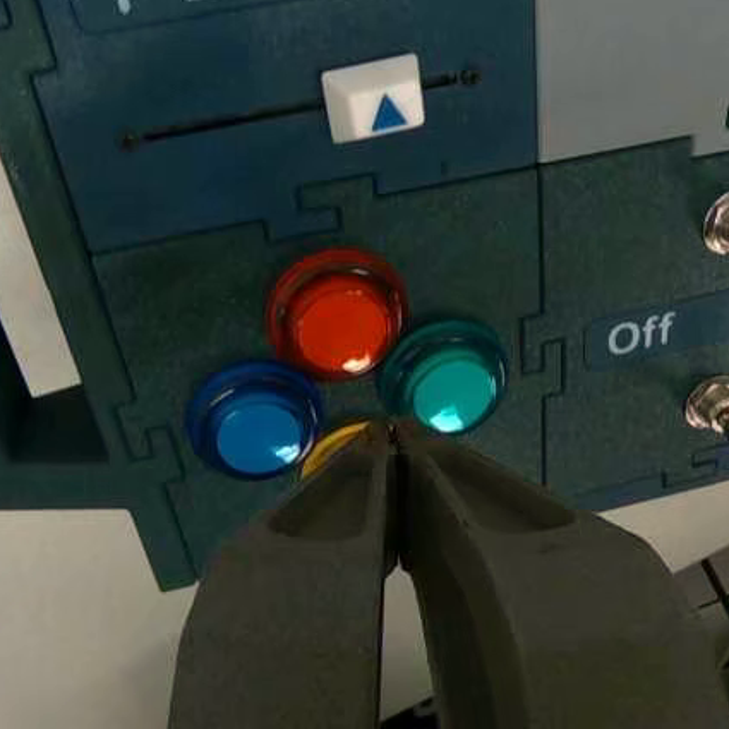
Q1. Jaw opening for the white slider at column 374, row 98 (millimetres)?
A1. 18

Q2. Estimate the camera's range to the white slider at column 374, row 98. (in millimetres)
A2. 135

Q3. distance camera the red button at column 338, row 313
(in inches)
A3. 6.4

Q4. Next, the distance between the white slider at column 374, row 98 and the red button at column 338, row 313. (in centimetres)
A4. 4.7

